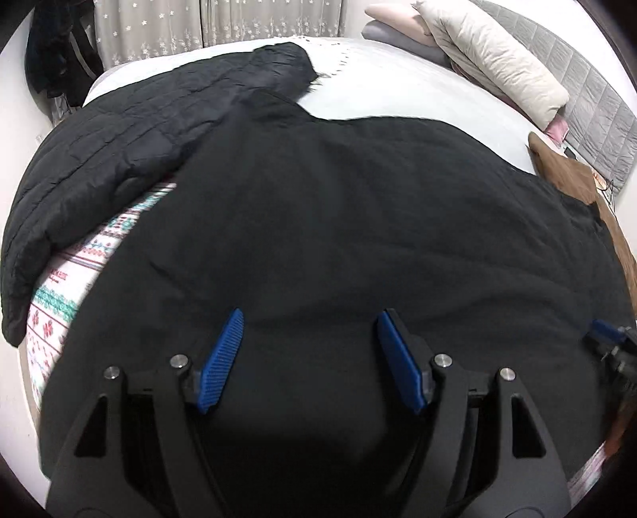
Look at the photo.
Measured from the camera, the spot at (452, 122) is 39.4 centimeters away.
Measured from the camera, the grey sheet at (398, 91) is 45.1 centimeters away.
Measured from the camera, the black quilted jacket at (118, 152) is 17.3 centimeters away.
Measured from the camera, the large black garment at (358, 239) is 14.5 centimeters away.
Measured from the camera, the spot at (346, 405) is 9.0 centimeters away.
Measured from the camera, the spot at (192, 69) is 29.2 centimeters away.
